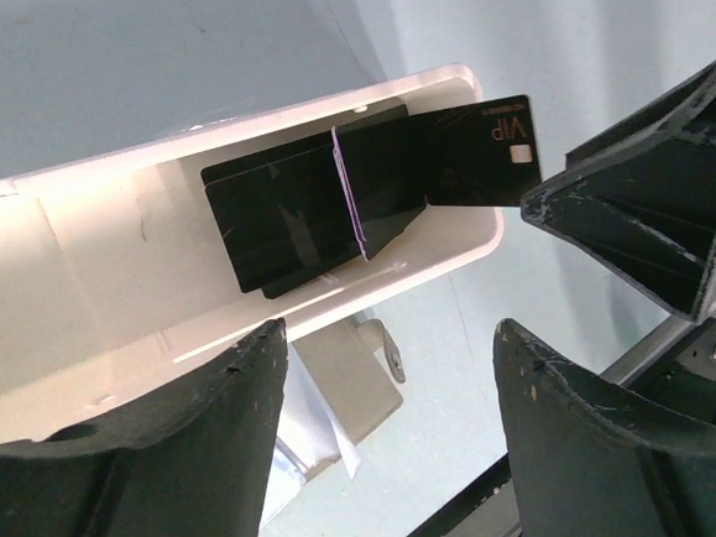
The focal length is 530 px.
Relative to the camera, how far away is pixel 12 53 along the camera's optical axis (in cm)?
22.7

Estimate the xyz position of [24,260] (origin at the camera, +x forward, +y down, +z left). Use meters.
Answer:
(0.240, -0.004, 0.145)

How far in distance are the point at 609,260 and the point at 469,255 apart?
91 mm

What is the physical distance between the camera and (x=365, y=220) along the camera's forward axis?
0.815ft

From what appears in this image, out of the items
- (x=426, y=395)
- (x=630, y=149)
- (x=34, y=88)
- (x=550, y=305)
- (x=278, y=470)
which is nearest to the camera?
(x=630, y=149)

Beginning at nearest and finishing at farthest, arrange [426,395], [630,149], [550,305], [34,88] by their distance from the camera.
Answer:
1. [630,149]
2. [34,88]
3. [426,395]
4. [550,305]

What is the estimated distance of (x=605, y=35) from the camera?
0.378 meters

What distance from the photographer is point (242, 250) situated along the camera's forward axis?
0.826 feet

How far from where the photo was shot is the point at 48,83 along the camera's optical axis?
0.769ft

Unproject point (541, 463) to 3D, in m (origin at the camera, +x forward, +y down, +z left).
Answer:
(0.098, 0.037, -0.035)

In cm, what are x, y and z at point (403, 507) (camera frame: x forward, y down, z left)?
(36.9, 16.7, -3.2)

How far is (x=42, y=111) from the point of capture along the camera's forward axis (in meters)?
0.235

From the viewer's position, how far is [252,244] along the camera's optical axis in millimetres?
253

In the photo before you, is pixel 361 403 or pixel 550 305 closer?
pixel 361 403

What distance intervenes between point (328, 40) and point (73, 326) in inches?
7.50

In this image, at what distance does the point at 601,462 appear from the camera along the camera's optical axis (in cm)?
6.9

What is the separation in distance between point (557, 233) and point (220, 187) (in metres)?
0.146

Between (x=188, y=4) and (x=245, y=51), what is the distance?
3.2cm

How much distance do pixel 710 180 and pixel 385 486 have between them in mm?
284

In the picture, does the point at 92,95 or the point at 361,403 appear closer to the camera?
the point at 92,95

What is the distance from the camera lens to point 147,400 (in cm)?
9.3

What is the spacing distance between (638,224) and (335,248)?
0.473ft

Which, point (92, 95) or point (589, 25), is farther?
point (589, 25)
